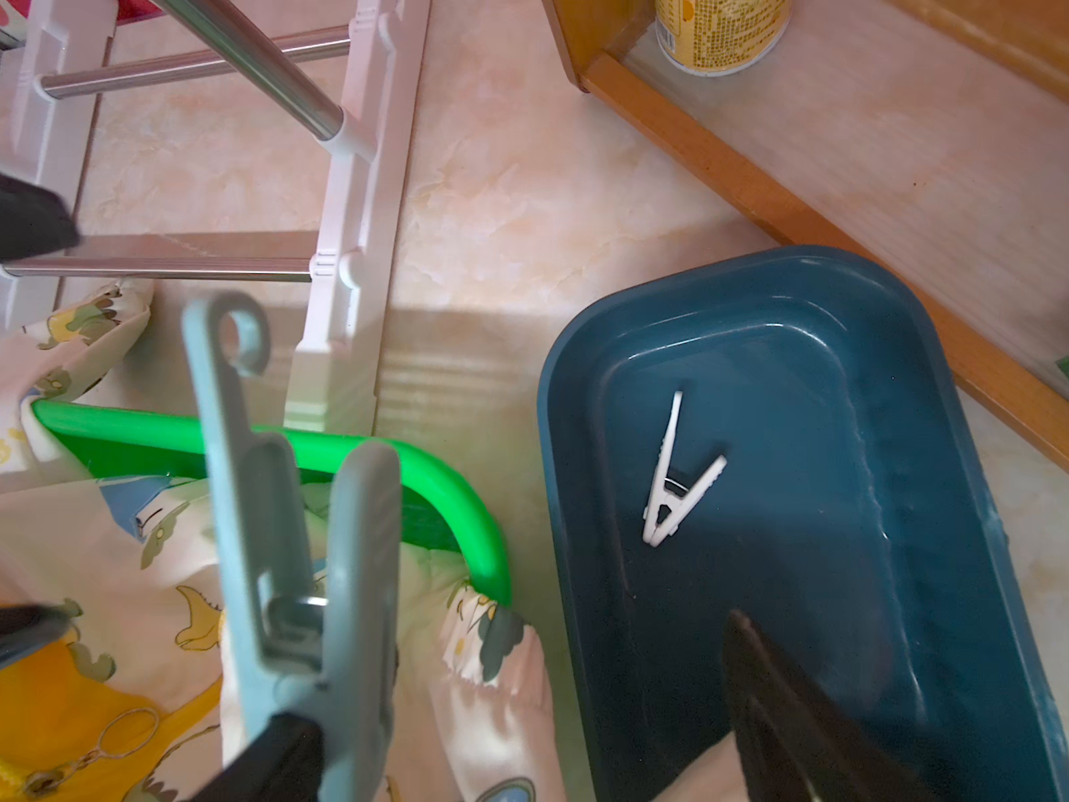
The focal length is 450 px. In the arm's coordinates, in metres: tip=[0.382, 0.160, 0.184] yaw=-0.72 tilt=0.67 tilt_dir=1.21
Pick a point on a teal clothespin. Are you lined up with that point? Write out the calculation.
Teal clothespin: pixel (338, 675)
Spot straight below the gripper: (634, 531)
Gap right in the image ≈ -0.025 m
Gap up in the image ≈ 0.004 m
Image right, in the arm's axes = (cos(yaw), sin(yaw)) = (cos(-0.72), sin(-0.72)) = (0.752, -0.659)
Image up, in the arm's axes = (-sin(yaw), cos(yaw)) = (0.659, 0.752)
Move = gap right × image right + gap up × image up = -0.025 × (0.752, -0.659) + 0.004 × (0.659, 0.752) = (-0.016, 0.019) m
New position = tip + move = (0.382, 0.160) + (-0.016, 0.019) = (0.366, 0.179) m
Length of the move = √((-0.016)² + 0.019²) = 0.025 m
Lined up (within 0.02 m)? 0.025 ≥ 0.02, so no
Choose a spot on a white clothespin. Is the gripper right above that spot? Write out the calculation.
White clothespin: pixel (677, 502)
Spot straight below the gripper: (634, 531)
Gap right in the image ≈ 0.024 m
Gap up in the image ≈ 0.016 m
Image right, in the arm's axes = (cos(yaw), sin(yaw)) = (cos(-0.72), sin(-0.72)) = (0.752, -0.659)
Image up, in the arm's axes = (-sin(yaw), cos(yaw)) = (0.659, 0.752)
Move = gap right × image right + gap up × image up = 0.024 × (0.752, -0.659) + 0.016 × (0.659, 0.752) = (0.029, -0.004) m
New position = tip + move = (0.382, 0.160) + (0.029, -0.004) = (0.411, 0.156) m
Length of the move = √(0.029² + (-0.004)²) = 0.029 m
Lined up (within 0.02 m)? 0.029 ≥ 0.02, so no
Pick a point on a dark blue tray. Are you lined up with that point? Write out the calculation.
Dark blue tray: pixel (841, 532)
Spot straight below the gripper: (634, 531)
Gap right in the image ≈ 0.104 m
Gap up in the image ≈ 0.003 m
Image right, in the arm's axes = (cos(yaw), sin(yaw)) = (cos(-0.72), sin(-0.72)) = (0.752, -0.659)
Image up, in the arm's axes = (-sin(yaw), cos(yaw)) = (0.659, 0.752)
Move = gap right × image right + gap up × image up = 0.104 × (0.752, -0.659) + 0.003 × (0.659, 0.752) = (0.080, -0.066) m
New position = tip + move = (0.382, 0.160) + (0.080, -0.066) = (0.462, 0.094) m
Length of the move = √(0.080² + (-0.066)²) = 0.104 m
Lined up (within 0.02 m)? 0.104 ≥ 0.02, so no
